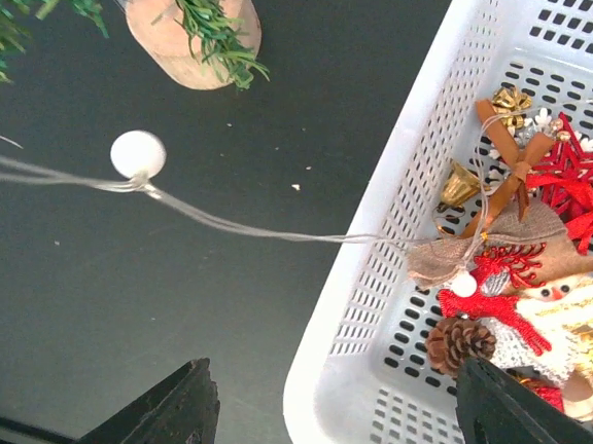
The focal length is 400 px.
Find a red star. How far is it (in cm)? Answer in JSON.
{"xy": [568, 161], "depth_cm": 28.9}
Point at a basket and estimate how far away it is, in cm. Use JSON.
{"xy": [369, 411], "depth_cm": 23.8}
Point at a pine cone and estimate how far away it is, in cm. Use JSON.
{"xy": [456, 339], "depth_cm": 25.4}
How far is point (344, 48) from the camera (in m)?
0.34
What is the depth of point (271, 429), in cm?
30.0
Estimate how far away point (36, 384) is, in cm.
32.7
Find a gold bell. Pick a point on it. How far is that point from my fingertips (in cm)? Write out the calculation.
Where the fingertips would meet: pixel (337, 380), depth ≈ 9.6 cm
Gold bell: pixel (463, 185), depth ≈ 28.1 cm
Forward = object depth − fingertip depth = 28.1 − 9.6 = 18.5 cm
Right of the fingertips ≈ 9.4 cm
Down from the fingertips ≈ -7.2 cm
Straight-line distance = √(forward² + right² + down²) = √(18.5² + 9.4² + (-7.2)²) = 22.0 cm
